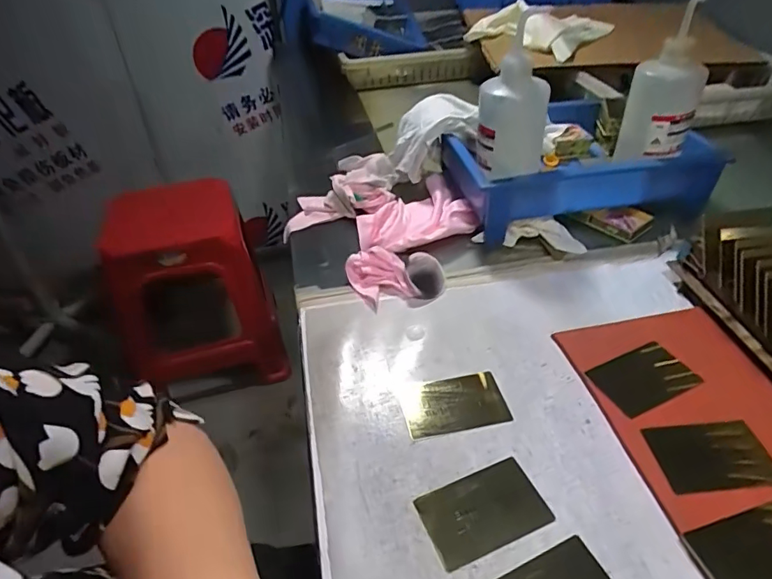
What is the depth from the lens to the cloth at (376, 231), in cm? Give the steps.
Edges: (303, 196), (432, 301)
Actual size parallel to the image plane ~ 20.6 cm
Apparent size = sqrt((432 - 303)**2 + (301 - 196)**2) = 166 px
Focal length ~ 500 px
Depth = focal length * actual size / apparent size = 500 * 20.6 / 166 = 62.0 cm
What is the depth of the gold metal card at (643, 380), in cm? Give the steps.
Edges: (585, 372), (702, 381)
Actual size parallel to the image plane ~ 10.0 cm
Apparent size = sqrt((702 - 585)**2 + (381 - 372)**2) = 117 px
Depth = focal length * actual size / apparent size = 500 * 10.0 / 117 = 42.7 cm
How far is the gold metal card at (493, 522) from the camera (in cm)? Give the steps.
Edges: (430, 539), (535, 488)
Actual size parallel to the image plane ~ 8.1 cm
Apparent size = sqrt((535 - 430)**2 + (539 - 488)**2) = 117 px
Depth = focal length * actual size / apparent size = 500 * 8.1 / 117 = 34.6 cm
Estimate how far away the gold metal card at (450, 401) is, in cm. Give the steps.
Edges: (404, 415), (503, 397)
Actual size parallel to the image plane ~ 8.4 cm
Apparent size = sqrt((503 - 404)**2 + (415 - 397)**2) = 101 px
Depth = focal length * actual size / apparent size = 500 * 8.4 / 101 = 41.6 cm
